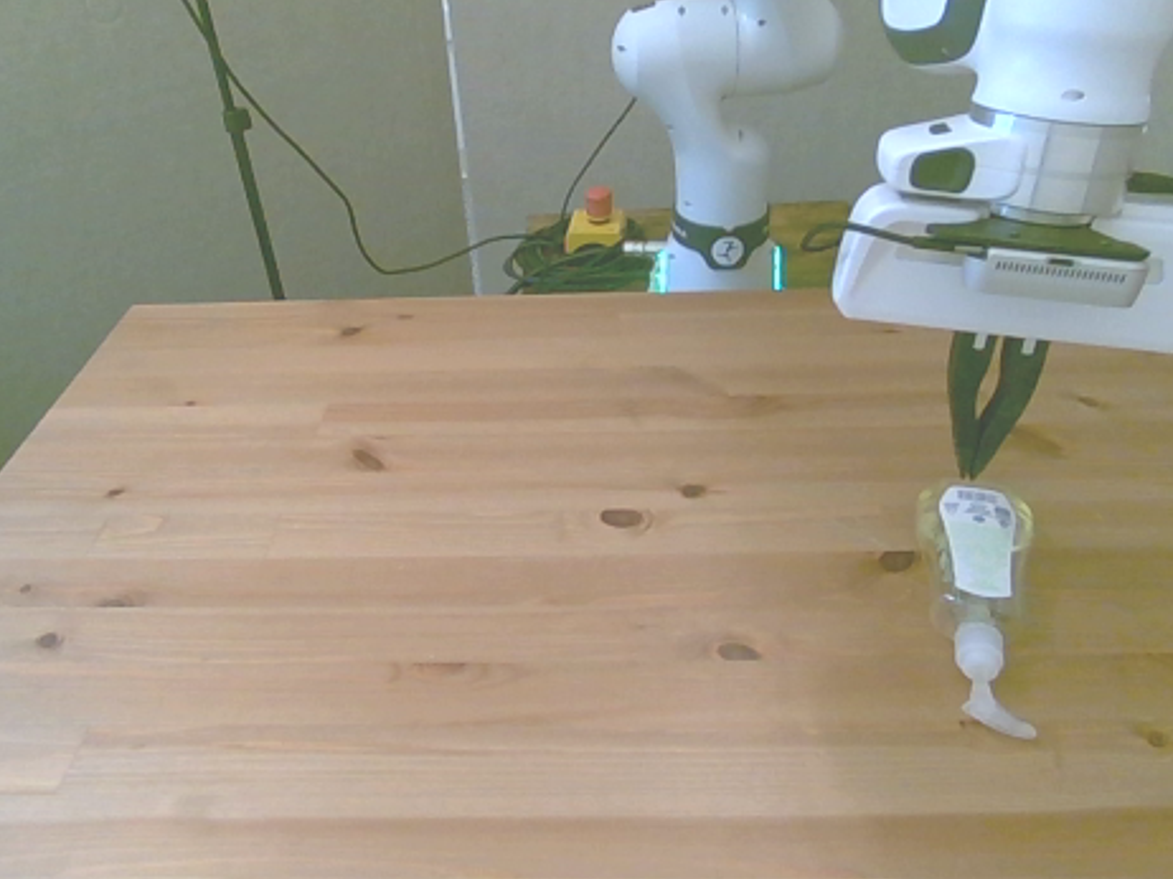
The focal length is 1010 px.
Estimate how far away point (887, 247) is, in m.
0.557
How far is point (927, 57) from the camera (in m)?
0.563
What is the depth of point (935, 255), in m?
0.557
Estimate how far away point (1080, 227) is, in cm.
53.0
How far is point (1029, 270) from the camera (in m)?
0.550
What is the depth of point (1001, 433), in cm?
59.8
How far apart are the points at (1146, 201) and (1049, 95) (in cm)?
9.7
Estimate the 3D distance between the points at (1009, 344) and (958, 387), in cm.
3.9
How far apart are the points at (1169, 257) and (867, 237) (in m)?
0.158
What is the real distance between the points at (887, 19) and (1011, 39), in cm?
9.6
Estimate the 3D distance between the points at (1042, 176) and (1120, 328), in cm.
11.1
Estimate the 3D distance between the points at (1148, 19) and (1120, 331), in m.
0.169
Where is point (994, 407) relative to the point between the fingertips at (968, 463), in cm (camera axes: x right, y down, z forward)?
0.4, -3.6, -2.9
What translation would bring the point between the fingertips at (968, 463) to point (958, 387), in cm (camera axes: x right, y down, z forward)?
-1.6, -4.8, -2.5
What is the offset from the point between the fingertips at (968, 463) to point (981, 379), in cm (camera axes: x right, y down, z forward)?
-0.6, -5.2, -3.5
